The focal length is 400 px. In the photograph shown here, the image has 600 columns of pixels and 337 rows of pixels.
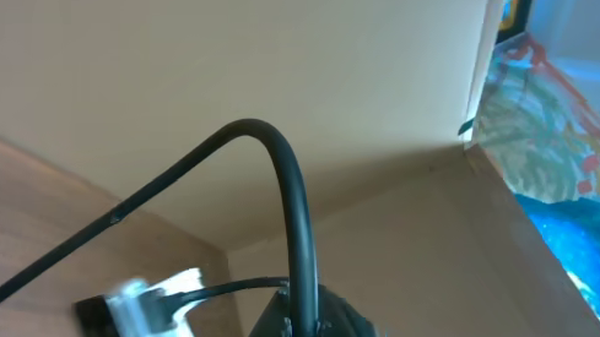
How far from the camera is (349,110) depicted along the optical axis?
753 mm

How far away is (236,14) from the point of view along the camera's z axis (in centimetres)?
50.8

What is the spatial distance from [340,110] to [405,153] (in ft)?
0.98

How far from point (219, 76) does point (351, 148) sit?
0.38 meters

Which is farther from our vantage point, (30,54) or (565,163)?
(565,163)

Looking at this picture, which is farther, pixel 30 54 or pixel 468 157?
pixel 468 157

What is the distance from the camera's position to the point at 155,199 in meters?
0.81

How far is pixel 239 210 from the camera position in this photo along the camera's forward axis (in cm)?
95.0

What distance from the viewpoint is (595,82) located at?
8.192 feet

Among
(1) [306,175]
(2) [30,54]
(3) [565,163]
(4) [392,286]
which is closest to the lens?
(2) [30,54]

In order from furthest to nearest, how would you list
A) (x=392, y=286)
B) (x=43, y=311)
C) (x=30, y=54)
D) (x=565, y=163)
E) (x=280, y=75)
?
(x=565, y=163), (x=392, y=286), (x=280, y=75), (x=43, y=311), (x=30, y=54)

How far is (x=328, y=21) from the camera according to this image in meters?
0.56

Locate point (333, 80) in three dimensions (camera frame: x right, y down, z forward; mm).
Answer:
(56, -149, 669)

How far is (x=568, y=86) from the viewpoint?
2545 mm

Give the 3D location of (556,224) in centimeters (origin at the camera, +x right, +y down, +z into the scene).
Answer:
(144.9, 31.9, 220.1)

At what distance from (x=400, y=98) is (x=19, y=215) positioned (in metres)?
0.65

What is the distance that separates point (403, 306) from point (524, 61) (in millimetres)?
2435

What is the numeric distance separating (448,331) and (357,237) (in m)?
0.31

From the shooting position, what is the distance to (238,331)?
1.02m

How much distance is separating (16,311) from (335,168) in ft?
2.08

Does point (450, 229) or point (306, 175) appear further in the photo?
point (450, 229)

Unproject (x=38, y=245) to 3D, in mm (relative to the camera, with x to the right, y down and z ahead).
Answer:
(-355, 105, 543)

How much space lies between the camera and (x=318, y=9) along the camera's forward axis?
1.777ft
